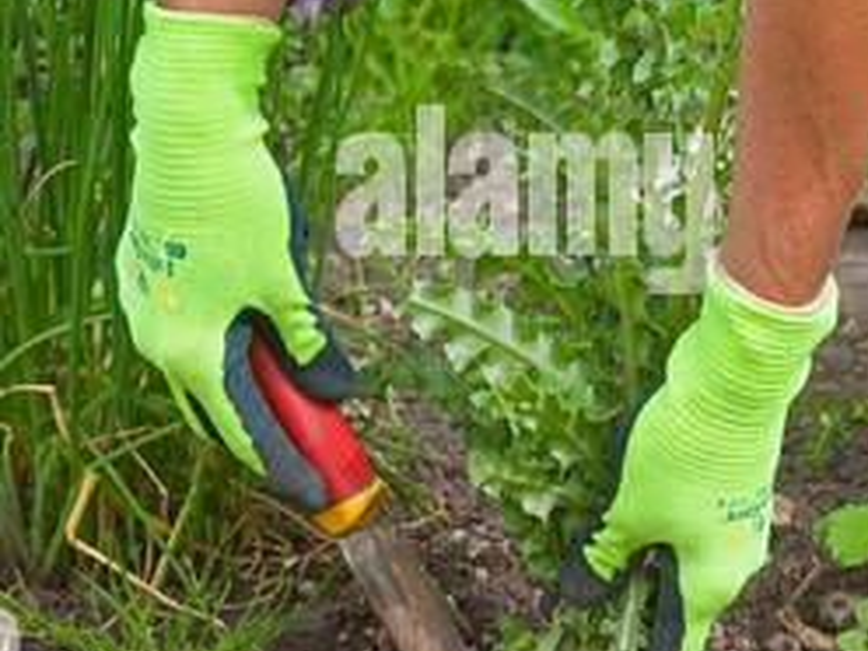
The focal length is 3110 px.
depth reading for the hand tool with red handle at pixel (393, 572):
1.30 metres
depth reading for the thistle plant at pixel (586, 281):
1.32 metres
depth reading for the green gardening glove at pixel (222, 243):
1.24 metres
